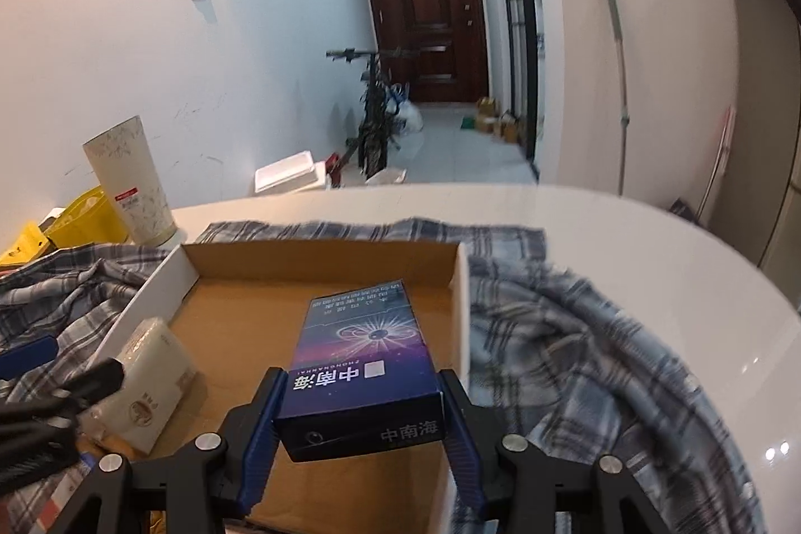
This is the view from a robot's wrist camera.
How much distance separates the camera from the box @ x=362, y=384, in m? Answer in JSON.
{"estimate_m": 0.097}

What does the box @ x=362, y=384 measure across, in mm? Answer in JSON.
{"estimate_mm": 45}

